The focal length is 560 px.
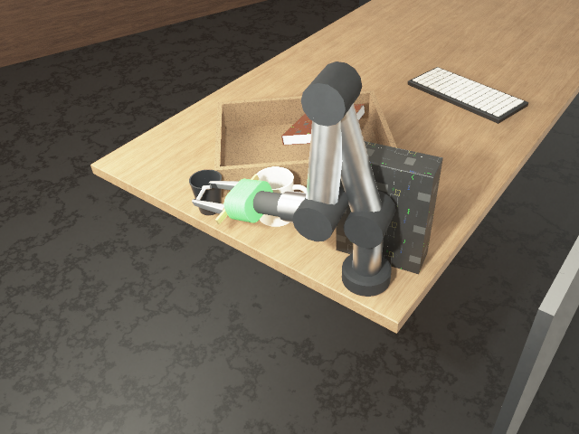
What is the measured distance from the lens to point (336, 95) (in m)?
0.770

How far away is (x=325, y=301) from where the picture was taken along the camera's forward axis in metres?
1.993

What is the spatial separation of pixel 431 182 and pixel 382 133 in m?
0.435

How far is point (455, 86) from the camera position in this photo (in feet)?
5.068

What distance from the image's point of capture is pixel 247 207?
95.5 cm

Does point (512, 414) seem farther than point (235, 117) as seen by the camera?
No

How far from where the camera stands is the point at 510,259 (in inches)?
83.22

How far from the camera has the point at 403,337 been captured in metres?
1.859

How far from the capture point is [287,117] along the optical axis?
144.4 centimetres

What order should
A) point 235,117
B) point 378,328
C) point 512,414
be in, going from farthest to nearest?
point 378,328
point 235,117
point 512,414

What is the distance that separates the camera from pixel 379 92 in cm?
157.1

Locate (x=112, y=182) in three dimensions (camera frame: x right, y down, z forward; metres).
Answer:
(-0.425, -0.084, 1.334)

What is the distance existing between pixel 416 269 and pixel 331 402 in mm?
815

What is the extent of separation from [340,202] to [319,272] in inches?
8.19

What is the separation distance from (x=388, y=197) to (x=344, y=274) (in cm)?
16.5

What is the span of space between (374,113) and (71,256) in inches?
56.65

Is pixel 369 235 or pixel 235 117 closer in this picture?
pixel 369 235

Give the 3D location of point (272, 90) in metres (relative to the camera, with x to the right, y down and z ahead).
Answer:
(-0.048, -0.364, 1.607)

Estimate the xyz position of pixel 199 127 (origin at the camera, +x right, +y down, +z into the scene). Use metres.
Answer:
(-0.238, -0.238, 1.469)

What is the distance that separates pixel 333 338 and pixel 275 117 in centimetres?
81.0

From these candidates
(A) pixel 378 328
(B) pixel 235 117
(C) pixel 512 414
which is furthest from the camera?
(A) pixel 378 328

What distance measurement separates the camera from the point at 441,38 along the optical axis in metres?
1.836
